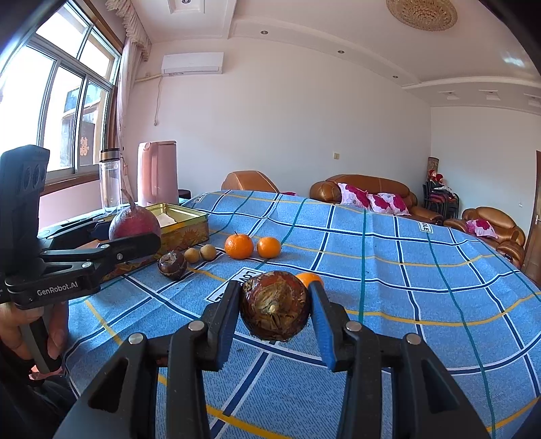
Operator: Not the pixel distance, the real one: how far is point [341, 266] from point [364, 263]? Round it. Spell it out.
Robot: Two inches
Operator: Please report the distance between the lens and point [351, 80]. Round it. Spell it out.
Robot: Ninety-seven inches
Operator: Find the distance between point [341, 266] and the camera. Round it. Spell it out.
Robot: Thirteen inches
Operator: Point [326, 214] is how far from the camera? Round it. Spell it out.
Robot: Eighteen inches
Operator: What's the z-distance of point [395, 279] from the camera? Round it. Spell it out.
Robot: Eleven inches
